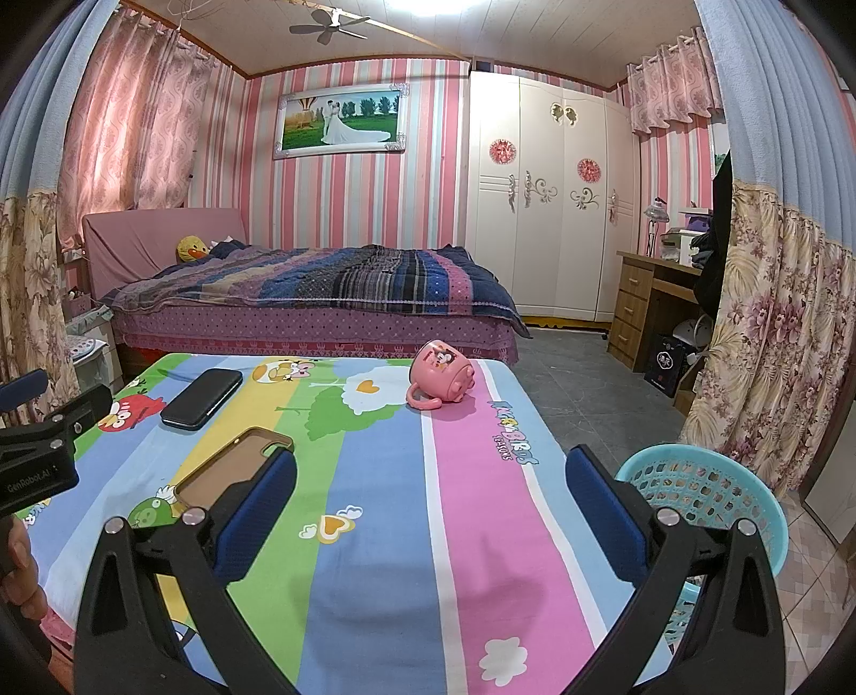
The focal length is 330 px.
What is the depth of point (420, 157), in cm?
273.2
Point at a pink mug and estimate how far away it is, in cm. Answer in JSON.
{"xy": [441, 372], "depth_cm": 44.5}
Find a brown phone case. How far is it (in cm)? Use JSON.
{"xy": [242, 457], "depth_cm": 32.0}
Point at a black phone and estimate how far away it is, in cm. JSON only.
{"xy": [191, 409], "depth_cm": 37.2}
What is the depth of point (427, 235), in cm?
300.8
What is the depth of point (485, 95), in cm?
202.1
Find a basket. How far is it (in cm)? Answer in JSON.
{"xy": [675, 466], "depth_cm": 33.0}
